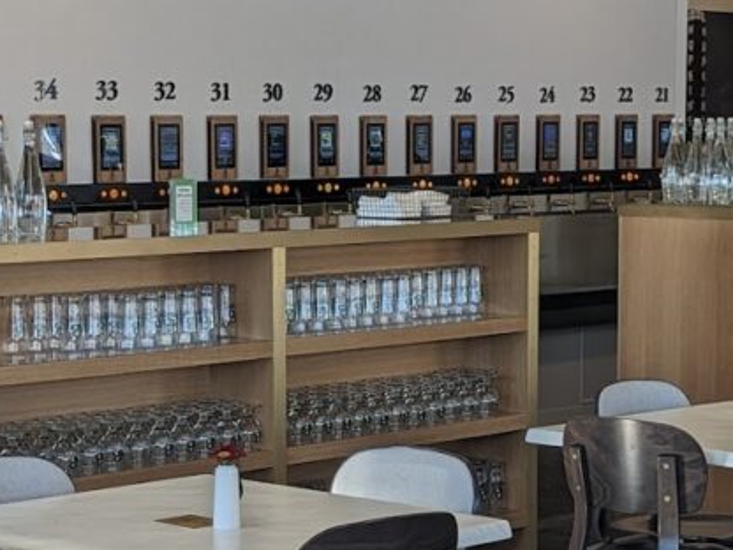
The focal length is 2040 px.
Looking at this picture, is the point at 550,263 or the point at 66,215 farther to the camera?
the point at 550,263

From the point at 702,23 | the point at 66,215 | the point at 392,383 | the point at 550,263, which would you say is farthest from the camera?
the point at 702,23

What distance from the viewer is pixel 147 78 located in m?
9.30

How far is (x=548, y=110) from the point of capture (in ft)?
36.8

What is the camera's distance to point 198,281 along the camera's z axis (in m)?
6.84

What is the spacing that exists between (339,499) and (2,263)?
5.47ft

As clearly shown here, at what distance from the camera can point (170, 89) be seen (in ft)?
30.8

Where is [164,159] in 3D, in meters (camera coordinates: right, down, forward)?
(-0.93, -0.53, 9.34)

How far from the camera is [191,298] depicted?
21.7 ft

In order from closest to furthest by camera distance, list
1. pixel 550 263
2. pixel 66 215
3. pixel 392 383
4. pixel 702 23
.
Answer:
pixel 392 383
pixel 66 215
pixel 550 263
pixel 702 23

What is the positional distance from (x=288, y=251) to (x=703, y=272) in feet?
6.05

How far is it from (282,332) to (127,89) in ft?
9.31

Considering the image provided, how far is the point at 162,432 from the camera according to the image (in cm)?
659

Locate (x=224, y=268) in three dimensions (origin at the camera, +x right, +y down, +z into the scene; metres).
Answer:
(-0.48, -0.02, 6.84)

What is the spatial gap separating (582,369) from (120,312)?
481 centimetres

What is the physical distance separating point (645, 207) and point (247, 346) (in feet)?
7.33

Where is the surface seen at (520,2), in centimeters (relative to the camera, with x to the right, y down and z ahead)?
(83, -146, 1100)

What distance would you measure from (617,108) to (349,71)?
6.80 feet

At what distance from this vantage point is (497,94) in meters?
10.9

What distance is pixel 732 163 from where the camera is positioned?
8.55 metres

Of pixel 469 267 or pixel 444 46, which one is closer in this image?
pixel 469 267

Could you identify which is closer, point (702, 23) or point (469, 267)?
point (469, 267)

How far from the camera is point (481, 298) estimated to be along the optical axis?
25.0 feet
